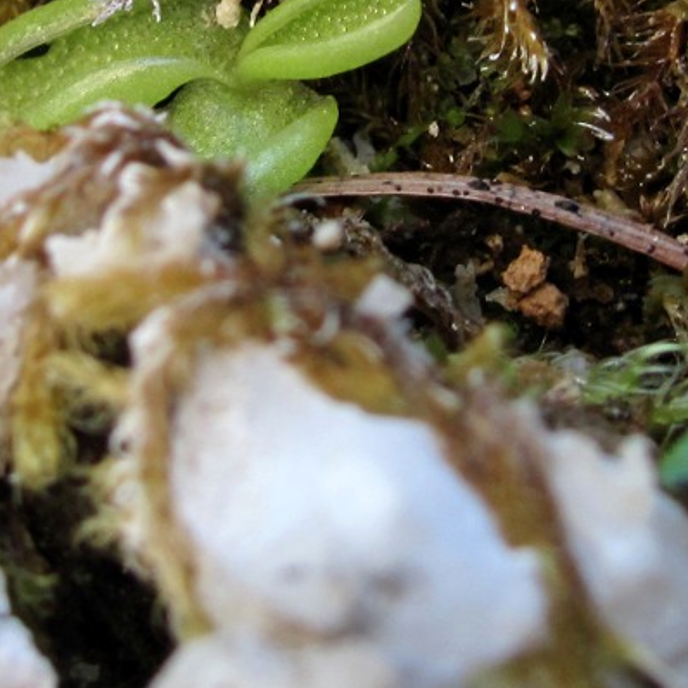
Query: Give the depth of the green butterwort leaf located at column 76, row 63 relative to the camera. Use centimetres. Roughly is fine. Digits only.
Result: 10
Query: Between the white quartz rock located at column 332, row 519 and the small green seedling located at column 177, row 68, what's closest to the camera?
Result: white quartz rock
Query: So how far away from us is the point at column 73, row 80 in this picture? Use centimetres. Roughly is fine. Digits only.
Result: 10
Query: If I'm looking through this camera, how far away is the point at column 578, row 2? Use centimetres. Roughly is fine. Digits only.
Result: 10
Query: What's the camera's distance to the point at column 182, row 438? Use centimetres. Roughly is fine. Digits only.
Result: 7
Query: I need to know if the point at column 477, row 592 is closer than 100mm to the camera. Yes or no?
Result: yes
